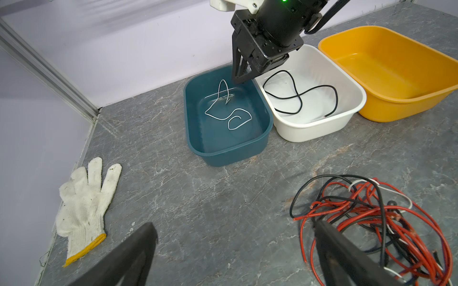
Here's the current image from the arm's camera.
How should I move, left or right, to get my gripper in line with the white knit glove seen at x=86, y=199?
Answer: left
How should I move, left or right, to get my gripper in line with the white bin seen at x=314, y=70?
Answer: right
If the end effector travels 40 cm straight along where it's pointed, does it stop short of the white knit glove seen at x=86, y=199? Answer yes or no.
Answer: no
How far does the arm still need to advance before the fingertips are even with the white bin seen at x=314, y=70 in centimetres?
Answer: 36.4
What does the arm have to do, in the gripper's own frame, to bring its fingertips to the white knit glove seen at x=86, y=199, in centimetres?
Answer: left: 30.6, down: 16.9, forward: 19.6
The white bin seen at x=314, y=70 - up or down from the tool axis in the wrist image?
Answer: up
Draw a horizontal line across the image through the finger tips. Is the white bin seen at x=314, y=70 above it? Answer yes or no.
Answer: yes
